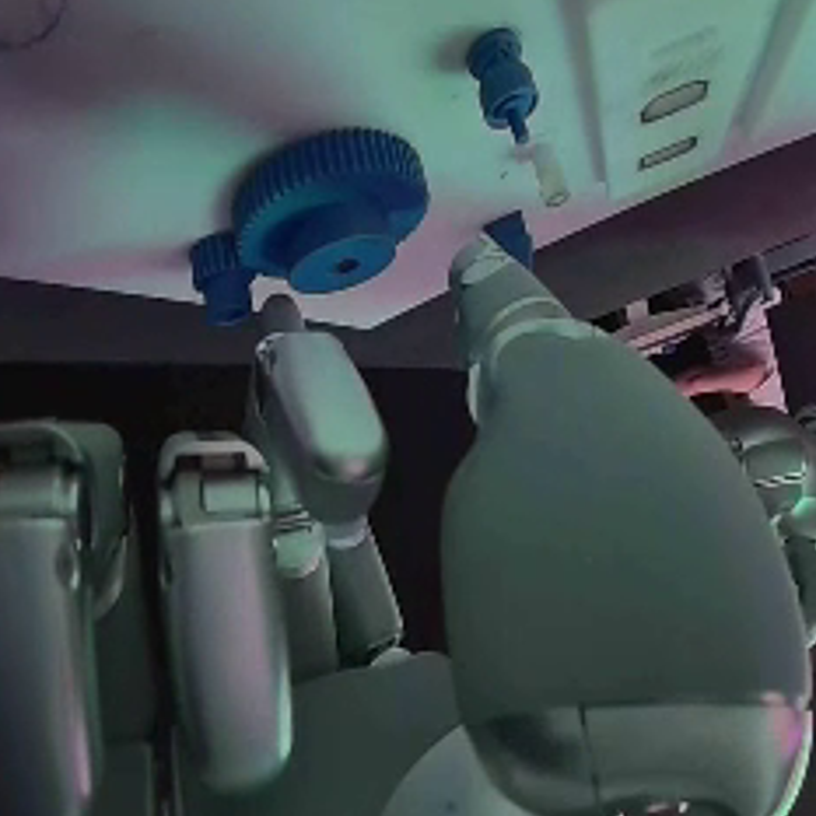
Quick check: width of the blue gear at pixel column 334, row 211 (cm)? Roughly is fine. 6 centimetres
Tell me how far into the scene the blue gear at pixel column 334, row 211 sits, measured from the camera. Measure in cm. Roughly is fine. 13 centimetres
